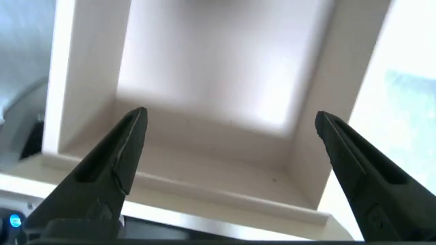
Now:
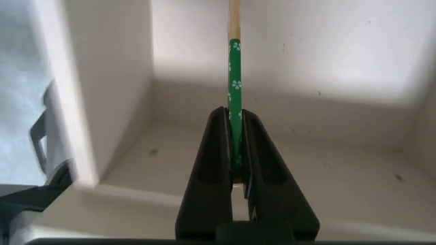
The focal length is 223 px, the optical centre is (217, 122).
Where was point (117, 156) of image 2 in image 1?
[76, 140]
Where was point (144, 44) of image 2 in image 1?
[114, 70]
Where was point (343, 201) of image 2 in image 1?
[232, 187]
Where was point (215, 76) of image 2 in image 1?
[162, 102]
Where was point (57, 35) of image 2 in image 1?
[67, 49]
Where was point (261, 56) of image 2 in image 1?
[193, 92]
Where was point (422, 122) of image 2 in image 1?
[293, 147]
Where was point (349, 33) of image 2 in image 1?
[248, 85]
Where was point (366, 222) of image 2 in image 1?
[242, 197]
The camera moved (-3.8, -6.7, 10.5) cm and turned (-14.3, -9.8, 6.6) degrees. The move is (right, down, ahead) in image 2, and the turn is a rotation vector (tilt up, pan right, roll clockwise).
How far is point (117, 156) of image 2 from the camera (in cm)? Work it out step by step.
In image 1: (76, 140)
Lens distortion: small
With the camera's turn undone = (76, 140) rotated by (14.3, 9.8, -6.6) degrees = (124, 98)
Disparity in y = 98 − 156 = -58 px
Pixels from centre = 98 − 122 = -24 px
Depth = (focal length × move down − pixels from centre × move ahead) / disparity = (223 × (-6.7) − (-24) × 10.5) / (-58) = (-1494.1 − (-252)) / (-58) = -1242.1 / (-58) = 21.4 cm
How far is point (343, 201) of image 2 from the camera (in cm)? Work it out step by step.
In image 1: (232, 187)
Lens distortion: small
With the camera's turn undone = (232, 187) rotated by (14.3, 9.8, -6.6) degrees = (274, 126)
Disparity in y = 126 − 201 = -75 px
Pixels from centre = 126 − 122 = 4 px
Depth = (focal length × move down − pixels from centre × move ahead) / disparity = (223 × (-6.7) − 4 × 10.5) / (-75) = (-1494.1 − 42) / (-75) = -1536.1 / (-75) = 20.5 cm
